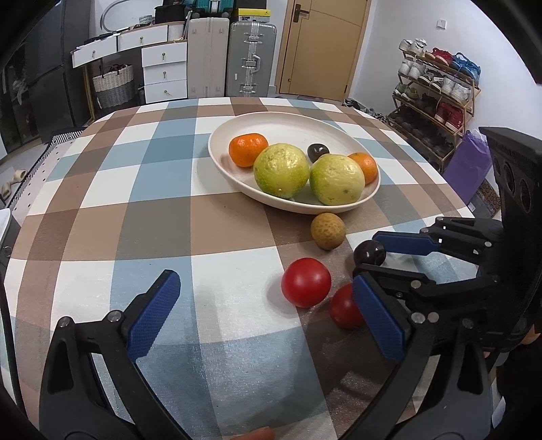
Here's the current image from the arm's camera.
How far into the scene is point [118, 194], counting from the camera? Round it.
18 centimeters
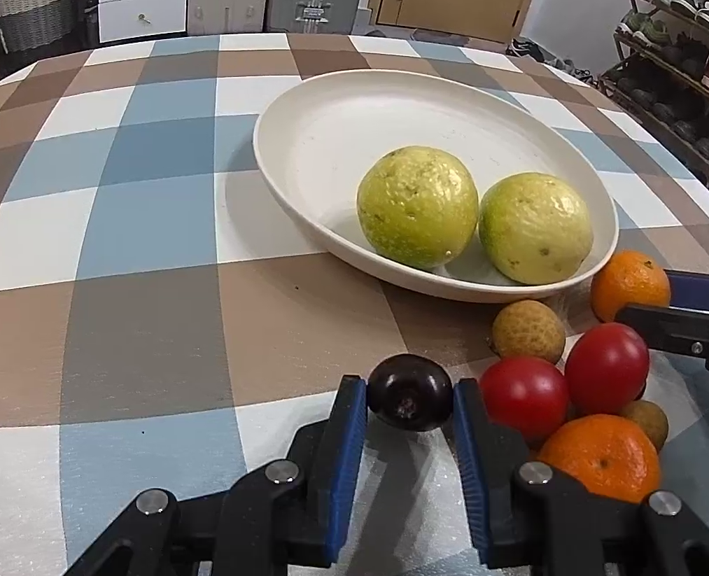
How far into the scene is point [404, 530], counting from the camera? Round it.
12 centimeters
